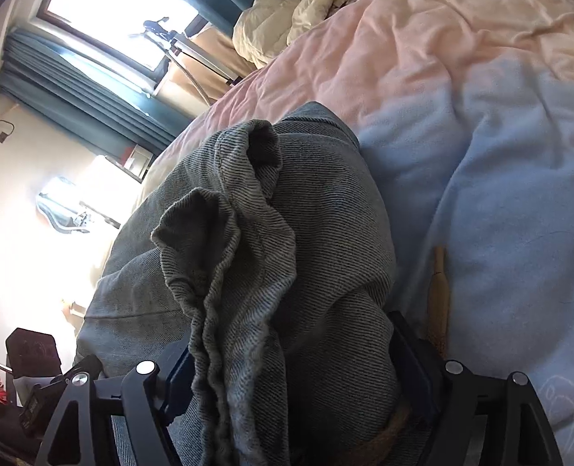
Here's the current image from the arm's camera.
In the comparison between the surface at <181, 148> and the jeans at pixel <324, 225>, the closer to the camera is the jeans at pixel <324, 225>.
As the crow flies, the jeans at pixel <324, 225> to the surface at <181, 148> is 41.7 centimetres.
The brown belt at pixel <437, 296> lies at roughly 9.0 centimetres from the camera.
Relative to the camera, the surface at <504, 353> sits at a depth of 6.1 centimetres.
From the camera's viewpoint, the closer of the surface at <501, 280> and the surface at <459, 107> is the surface at <501, 280>.
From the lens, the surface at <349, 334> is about 7.8 centimetres away.
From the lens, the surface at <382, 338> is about 7.8 centimetres away.
